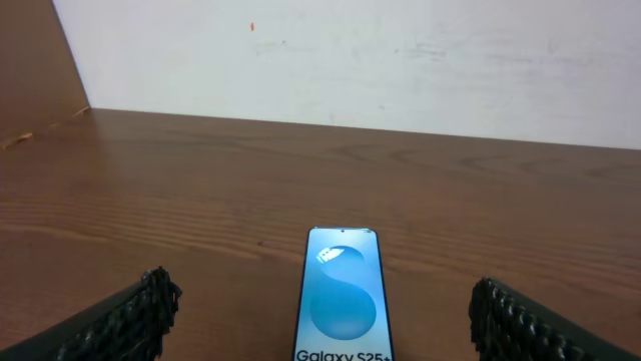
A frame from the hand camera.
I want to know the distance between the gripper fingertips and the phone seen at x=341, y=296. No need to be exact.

20 cm

